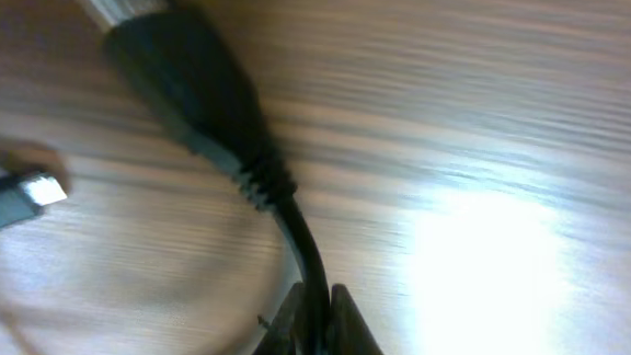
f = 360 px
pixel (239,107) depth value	4 inches.
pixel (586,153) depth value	4 inches.
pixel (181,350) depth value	7 inches.
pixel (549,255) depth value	5 inches.
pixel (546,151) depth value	4 inches.
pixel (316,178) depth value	5 inches.
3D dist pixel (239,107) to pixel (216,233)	2 inches.
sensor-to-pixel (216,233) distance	5 inches.
